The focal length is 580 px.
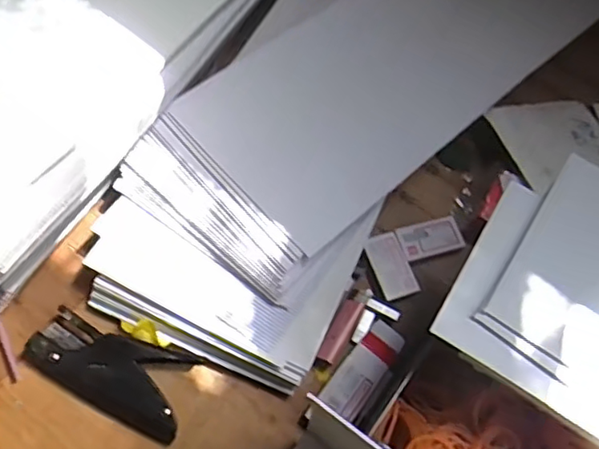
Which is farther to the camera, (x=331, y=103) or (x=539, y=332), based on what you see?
(x=331, y=103)

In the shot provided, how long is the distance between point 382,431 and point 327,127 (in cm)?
31.7

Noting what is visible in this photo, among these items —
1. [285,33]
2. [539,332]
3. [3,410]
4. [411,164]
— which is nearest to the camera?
[539,332]

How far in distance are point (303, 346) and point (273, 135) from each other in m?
0.219

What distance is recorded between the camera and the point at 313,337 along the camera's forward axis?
1.736 feet

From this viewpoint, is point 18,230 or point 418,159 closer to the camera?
point 18,230

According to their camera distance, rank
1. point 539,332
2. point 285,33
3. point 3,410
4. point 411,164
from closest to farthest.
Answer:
point 539,332, point 3,410, point 411,164, point 285,33

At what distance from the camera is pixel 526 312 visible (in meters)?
0.429

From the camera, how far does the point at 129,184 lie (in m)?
0.567

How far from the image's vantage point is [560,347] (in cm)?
41.9

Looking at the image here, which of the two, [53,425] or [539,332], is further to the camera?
[53,425]

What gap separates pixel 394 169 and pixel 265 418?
10.75 inches

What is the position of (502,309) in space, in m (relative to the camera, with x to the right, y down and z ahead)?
(0.150, 0.063, 0.428)

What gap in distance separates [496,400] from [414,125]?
0.292m

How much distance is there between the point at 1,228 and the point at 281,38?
1.200 feet

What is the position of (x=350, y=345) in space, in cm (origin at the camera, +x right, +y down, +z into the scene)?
(4.8, 11.5, 55.2)

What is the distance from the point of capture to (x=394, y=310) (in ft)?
1.874

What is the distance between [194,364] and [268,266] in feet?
0.369

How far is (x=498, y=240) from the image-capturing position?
455 mm

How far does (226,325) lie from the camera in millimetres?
530

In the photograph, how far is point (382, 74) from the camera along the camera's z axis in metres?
0.654

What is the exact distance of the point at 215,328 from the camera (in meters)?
0.529

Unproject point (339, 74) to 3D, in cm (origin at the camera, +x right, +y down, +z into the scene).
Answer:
(4.5, -16.7, 64.7)
